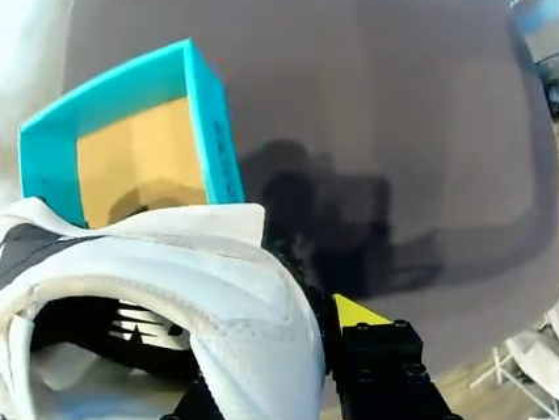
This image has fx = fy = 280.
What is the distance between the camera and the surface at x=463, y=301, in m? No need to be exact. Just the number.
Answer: 0.39
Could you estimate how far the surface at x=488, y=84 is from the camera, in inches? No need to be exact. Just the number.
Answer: 14
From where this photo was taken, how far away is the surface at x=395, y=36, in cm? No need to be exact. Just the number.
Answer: 36
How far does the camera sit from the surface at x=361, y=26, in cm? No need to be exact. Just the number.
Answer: 36
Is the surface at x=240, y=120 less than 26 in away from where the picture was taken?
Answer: yes
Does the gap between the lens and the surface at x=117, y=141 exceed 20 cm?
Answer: yes
